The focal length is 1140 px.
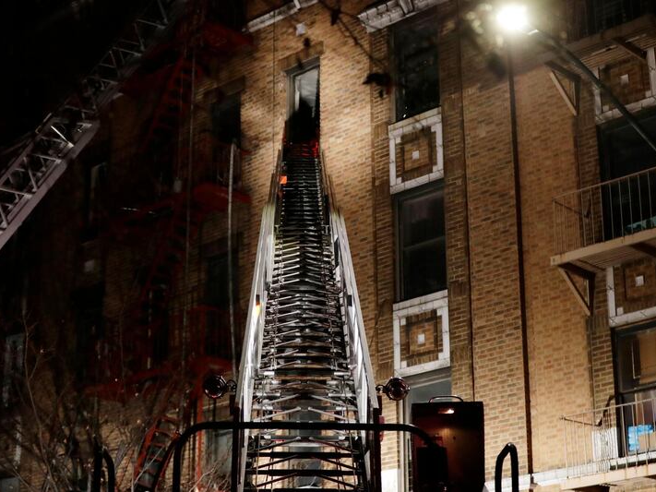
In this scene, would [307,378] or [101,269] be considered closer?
[307,378]

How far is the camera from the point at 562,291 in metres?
17.2

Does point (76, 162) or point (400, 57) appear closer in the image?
point (400, 57)

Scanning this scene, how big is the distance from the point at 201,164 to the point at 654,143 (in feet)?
44.1

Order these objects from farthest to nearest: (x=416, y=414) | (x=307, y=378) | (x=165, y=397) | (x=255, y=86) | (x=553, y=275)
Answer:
1. (x=255, y=86)
2. (x=165, y=397)
3. (x=553, y=275)
4. (x=307, y=378)
5. (x=416, y=414)

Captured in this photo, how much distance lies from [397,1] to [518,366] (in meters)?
7.94

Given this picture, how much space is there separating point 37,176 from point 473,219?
29.7 feet

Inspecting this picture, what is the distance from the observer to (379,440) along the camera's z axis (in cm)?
1109

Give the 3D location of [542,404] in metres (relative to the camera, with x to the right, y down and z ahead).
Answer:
(3.18, 2.36, 16.93)

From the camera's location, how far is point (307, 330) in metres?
16.1

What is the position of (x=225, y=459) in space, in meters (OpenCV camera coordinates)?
(-1.81, 3.77, 20.16)

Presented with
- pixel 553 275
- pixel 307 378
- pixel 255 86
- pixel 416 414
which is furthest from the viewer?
pixel 255 86

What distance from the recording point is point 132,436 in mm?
18663

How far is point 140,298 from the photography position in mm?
23180

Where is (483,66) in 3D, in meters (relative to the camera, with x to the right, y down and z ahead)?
(2.70, -3.10, 19.76)

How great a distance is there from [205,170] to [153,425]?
6759 millimetres

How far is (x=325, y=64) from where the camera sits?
75.7ft

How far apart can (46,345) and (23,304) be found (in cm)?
115

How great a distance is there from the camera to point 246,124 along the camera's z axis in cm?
2432

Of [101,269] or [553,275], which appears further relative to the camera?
[101,269]

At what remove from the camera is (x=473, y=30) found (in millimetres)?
20292

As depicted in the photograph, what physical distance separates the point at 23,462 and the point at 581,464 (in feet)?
43.8

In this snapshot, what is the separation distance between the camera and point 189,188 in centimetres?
2290
